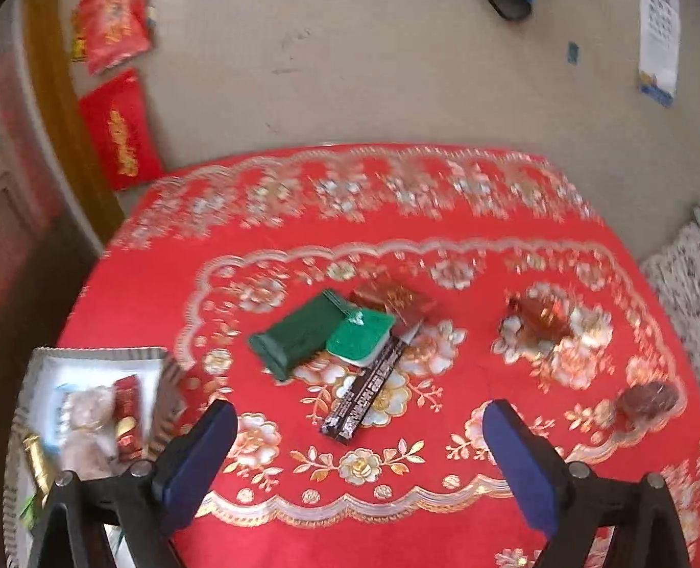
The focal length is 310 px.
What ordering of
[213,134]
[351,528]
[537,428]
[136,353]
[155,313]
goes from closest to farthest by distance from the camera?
[351,528], [537,428], [136,353], [155,313], [213,134]

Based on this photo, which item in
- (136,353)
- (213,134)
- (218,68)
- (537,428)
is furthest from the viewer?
(213,134)

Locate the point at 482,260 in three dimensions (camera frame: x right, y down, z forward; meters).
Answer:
(0.152, -0.030, 0.340)

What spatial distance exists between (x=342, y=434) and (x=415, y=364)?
88 mm

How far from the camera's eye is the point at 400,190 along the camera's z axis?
0.44 m

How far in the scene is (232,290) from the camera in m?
0.32

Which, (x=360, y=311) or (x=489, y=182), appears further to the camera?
(x=489, y=182)

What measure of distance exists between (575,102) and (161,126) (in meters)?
0.87

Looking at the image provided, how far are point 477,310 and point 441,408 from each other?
111 millimetres

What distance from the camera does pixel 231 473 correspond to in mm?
195

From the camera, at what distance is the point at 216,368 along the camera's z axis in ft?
0.84

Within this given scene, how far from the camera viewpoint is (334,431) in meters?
0.21

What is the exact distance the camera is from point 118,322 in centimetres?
29.6

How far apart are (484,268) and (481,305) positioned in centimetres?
5.5

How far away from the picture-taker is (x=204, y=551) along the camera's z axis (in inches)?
5.87

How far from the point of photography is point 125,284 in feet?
1.11

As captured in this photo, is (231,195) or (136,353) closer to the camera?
(136,353)

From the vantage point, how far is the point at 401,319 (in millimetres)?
265

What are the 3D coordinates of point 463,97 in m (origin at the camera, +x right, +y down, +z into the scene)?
(0.212, -0.366, 0.499)

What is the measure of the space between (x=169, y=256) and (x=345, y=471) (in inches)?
13.30

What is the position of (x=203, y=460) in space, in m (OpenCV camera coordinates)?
(-0.047, 0.054, 0.080)

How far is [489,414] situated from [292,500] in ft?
0.54

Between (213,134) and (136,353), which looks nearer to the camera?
(136,353)
